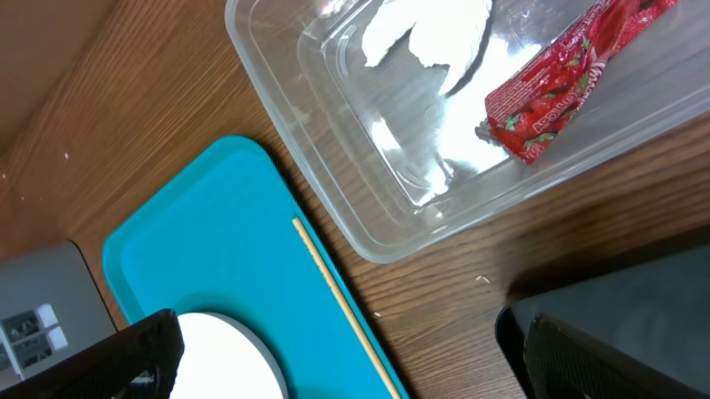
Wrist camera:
1. Is the point at x=111, y=52 set back farther from the camera than the point at x=643, y=40?
yes
2. Is the distance from the camera to the point at x=249, y=26 greater than the distance to the point at x=133, y=100?
no
3. Calculate the distance from the point at x=169, y=173 to the point at x=111, y=52. A rough figure will do.
0.16 meters
